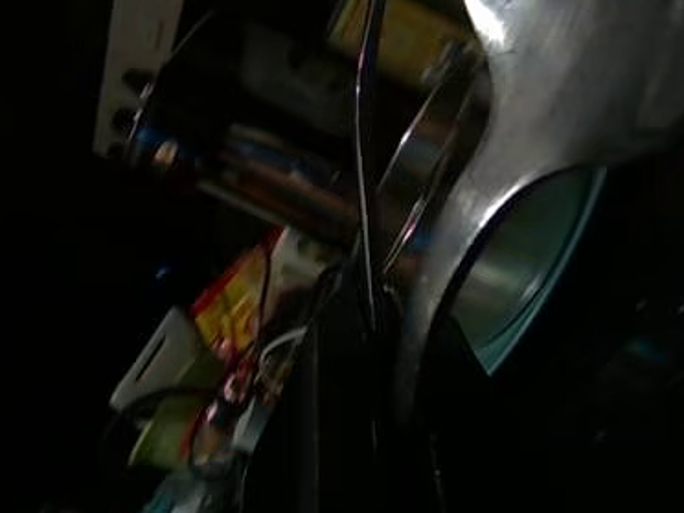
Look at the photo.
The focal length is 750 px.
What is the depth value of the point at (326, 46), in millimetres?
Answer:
684 mm.
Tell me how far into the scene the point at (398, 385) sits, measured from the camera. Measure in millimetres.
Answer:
79 mm.
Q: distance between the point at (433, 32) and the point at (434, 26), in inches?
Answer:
0.2 in.
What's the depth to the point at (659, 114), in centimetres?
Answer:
7.1 cm.
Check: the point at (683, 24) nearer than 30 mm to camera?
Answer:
No.
